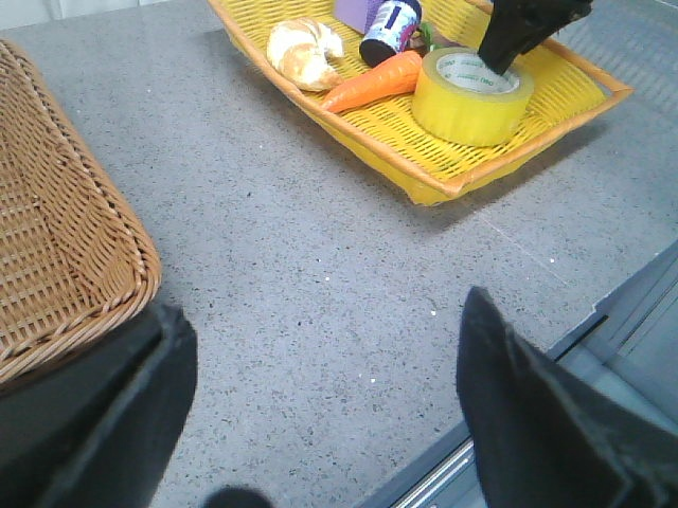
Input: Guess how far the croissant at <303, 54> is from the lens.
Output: About 51.5 centimetres
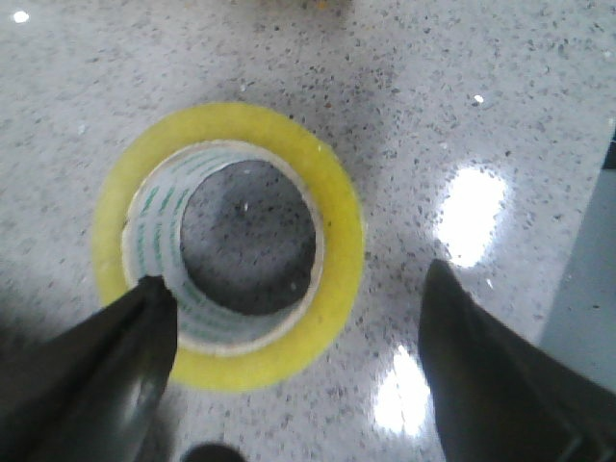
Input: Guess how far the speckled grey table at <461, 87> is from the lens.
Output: About 21.4 centimetres
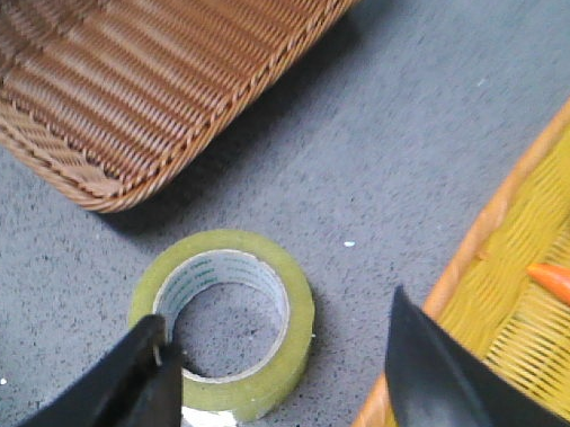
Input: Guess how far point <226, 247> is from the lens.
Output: About 34.9 centimetres
